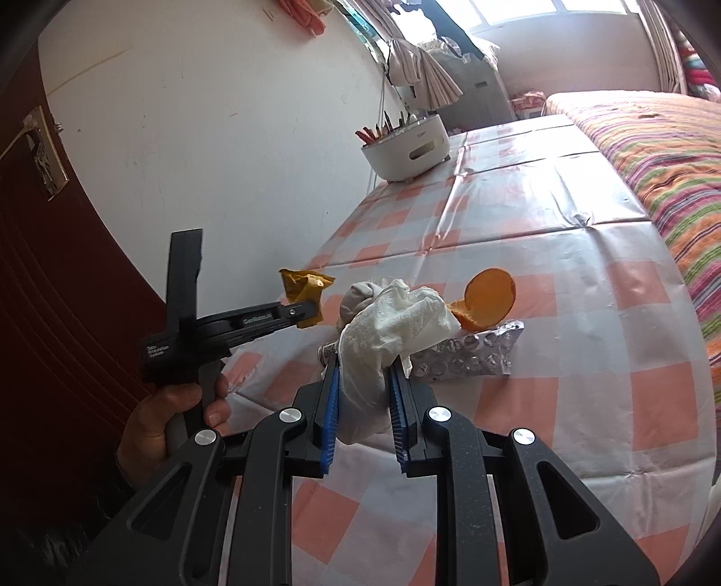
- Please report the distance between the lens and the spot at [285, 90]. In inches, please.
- Approximately 27.4 in.
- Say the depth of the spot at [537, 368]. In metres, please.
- 0.161 m, roughly.
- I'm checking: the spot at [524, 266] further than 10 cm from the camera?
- Yes.
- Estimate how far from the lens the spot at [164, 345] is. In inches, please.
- Close to 6.0 in.
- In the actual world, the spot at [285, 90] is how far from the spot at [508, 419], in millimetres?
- Around 984 mm, point to point.
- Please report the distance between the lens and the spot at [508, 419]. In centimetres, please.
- It's about 14.7 cm away.
